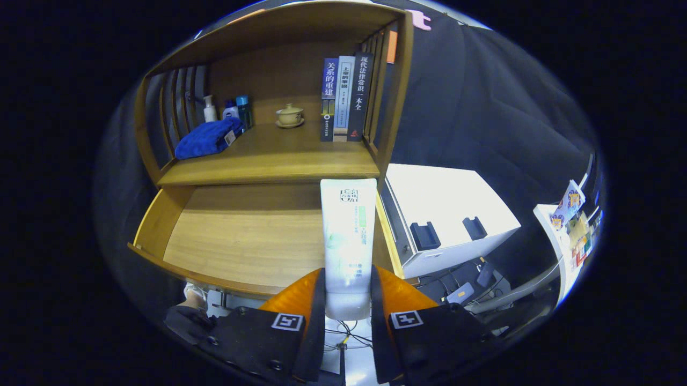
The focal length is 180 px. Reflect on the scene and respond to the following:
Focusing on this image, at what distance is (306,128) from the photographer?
44.6 centimetres

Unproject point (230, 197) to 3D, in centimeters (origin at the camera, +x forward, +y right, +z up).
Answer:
(38.3, -30.8, 0.9)

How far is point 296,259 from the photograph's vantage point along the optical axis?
30.0 centimetres

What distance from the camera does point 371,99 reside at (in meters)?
0.329

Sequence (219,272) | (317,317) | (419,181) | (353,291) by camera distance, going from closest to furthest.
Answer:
1. (317,317)
2. (353,291)
3. (219,272)
4. (419,181)

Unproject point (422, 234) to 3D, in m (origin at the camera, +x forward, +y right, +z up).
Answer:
(0.375, 0.170, -0.091)

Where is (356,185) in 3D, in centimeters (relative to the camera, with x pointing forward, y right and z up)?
(13.1, 0.6, 1.3)

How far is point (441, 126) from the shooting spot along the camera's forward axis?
2.753ft

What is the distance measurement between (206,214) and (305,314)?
430mm

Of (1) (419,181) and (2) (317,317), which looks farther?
(1) (419,181)

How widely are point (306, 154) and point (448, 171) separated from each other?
0.593 metres

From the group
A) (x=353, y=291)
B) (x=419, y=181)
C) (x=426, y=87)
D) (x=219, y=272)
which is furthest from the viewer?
(x=426, y=87)

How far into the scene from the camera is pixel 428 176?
58.4 centimetres

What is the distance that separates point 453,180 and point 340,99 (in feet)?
1.727

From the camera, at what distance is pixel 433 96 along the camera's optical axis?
711 millimetres

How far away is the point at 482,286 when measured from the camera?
45.3 cm

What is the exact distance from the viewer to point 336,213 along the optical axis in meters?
0.129

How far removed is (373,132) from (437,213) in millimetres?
294

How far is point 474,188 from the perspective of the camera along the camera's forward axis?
1.871ft

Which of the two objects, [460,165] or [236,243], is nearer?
[236,243]

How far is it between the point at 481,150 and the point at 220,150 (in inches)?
52.85

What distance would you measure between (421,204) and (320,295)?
42.2 centimetres

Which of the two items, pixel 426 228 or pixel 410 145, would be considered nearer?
pixel 426 228
